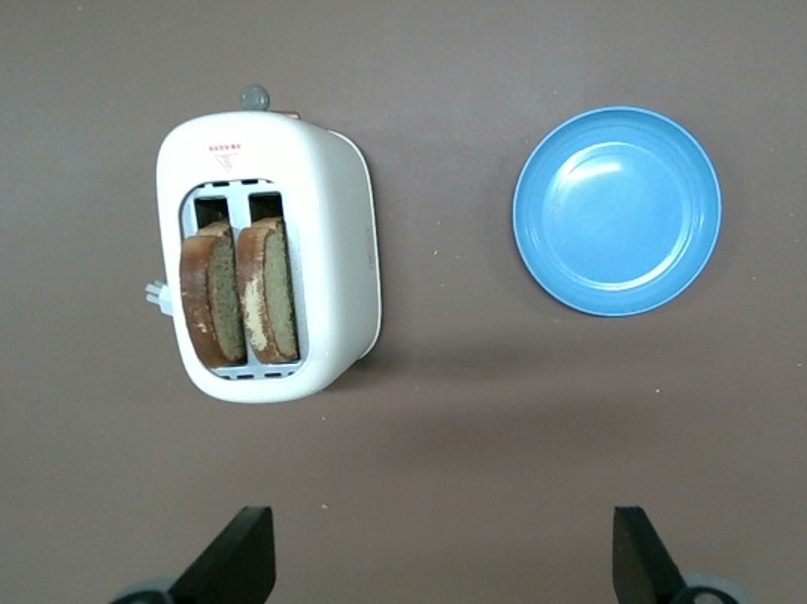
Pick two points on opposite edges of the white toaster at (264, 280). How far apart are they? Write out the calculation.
Real size ≈ 21.4 cm
Endpoints: (264, 112), (264, 401)
Size in the image = 401 - 112 = 289 px
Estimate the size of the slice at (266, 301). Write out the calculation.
Real size ≈ 10.0 cm
Endpoints: (257, 220), (274, 363)
Size in the image = √((274 - 257)² + (363 - 220)²) = 144 px
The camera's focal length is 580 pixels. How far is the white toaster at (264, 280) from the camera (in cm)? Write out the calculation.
Distance = focal length · real size / size in the image = 580 · 21.4 / 289 = 42.9 cm
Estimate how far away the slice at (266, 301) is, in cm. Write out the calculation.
Distance = focal length · real size / size in the image = 580 · 10.0 / 144 = 40.3 cm
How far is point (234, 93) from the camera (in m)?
0.564
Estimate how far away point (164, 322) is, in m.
0.601
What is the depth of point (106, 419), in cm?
61.8
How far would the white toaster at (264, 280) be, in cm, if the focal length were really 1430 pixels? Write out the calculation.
Distance = focal length · real size / size in the image = 1430 · 21.4 / 289 = 105.9 cm
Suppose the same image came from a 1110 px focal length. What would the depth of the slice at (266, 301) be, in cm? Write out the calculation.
Distance = focal length · real size / size in the image = 1110 · 10.0 / 144 = 77.1 cm
